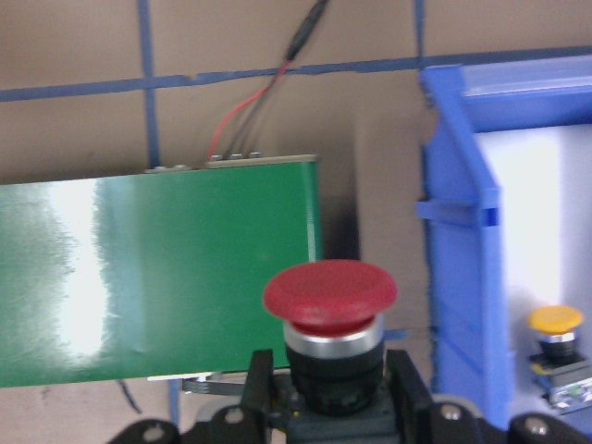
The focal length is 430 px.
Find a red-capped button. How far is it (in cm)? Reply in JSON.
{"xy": [329, 298], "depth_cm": 12.4}
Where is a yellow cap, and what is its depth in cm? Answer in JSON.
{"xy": [551, 319], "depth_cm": 34.1}
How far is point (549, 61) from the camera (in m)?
0.34
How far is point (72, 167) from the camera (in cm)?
38.1
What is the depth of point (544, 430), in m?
0.10
